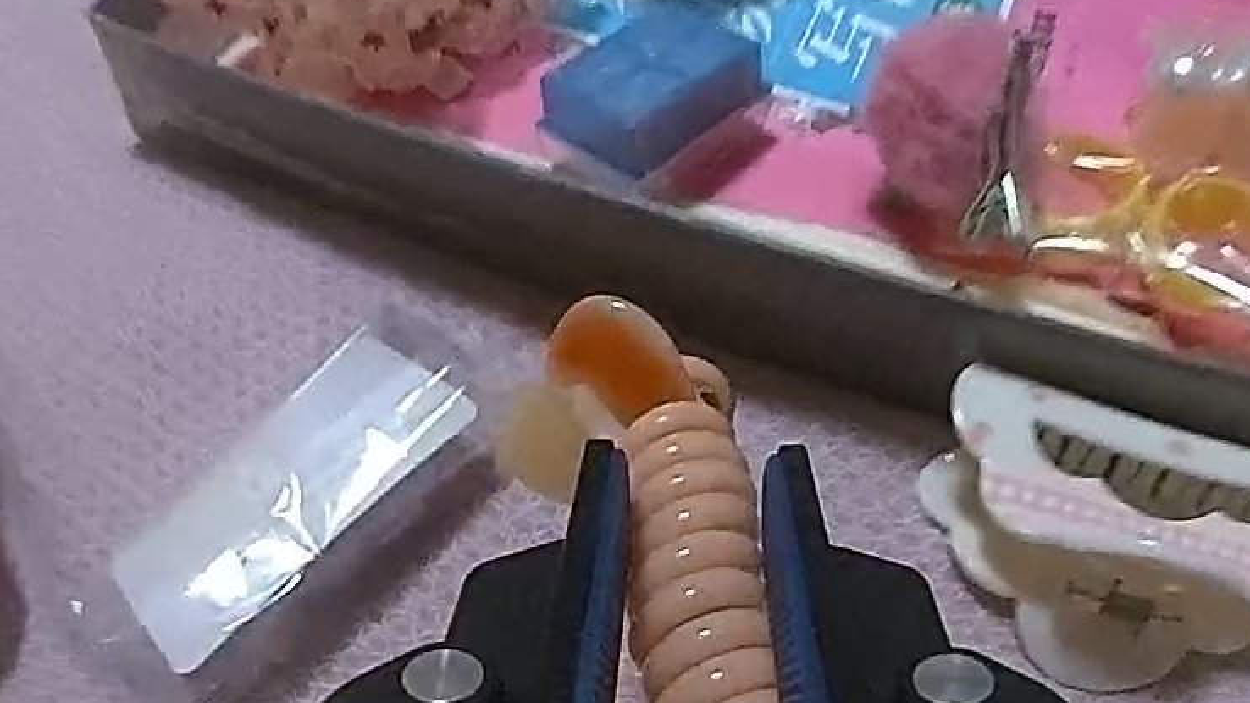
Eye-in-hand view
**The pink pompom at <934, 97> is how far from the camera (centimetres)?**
Estimated at 19.6 centimetres.

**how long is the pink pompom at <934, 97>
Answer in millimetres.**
Probably 39 millimetres.

